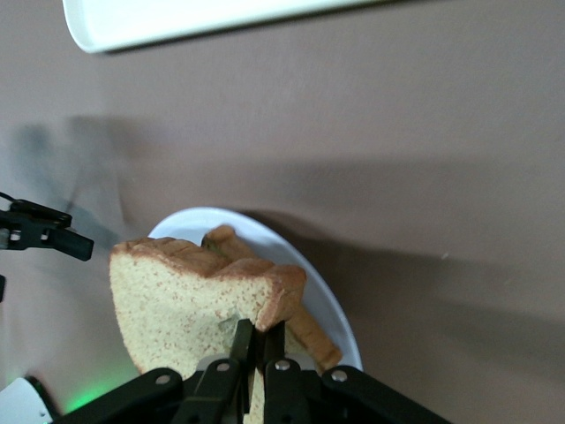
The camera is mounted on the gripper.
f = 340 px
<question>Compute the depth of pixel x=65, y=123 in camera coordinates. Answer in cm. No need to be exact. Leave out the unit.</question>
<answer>36</answer>
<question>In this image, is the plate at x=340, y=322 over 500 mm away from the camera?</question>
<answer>nope</answer>
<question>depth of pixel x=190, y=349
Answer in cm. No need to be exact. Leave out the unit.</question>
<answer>17</answer>
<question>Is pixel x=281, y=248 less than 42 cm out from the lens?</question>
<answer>yep</answer>
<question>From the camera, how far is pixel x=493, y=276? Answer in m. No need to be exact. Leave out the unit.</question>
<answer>0.19</answer>
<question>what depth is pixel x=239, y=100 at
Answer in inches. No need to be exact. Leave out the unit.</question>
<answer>10</answer>
